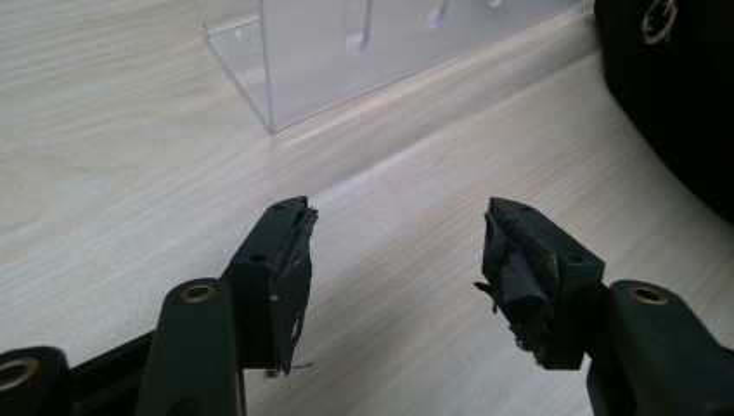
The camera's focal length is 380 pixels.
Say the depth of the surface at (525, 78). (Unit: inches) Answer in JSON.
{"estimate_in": 8.1}
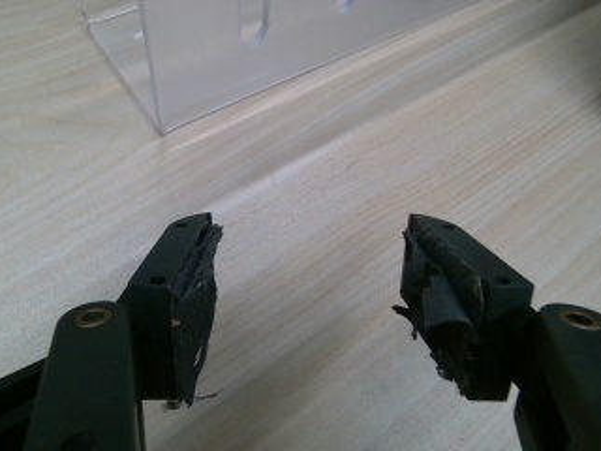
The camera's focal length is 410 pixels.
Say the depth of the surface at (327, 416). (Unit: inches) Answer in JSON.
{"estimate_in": 4.8}
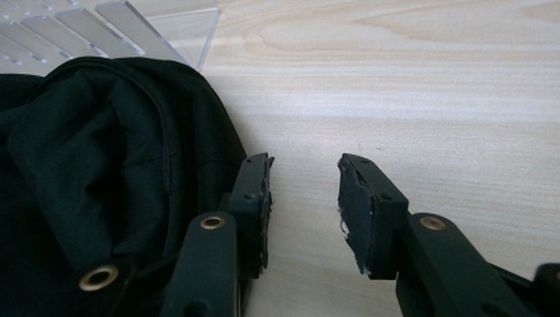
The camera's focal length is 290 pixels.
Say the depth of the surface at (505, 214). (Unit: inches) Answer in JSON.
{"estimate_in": 4.9}
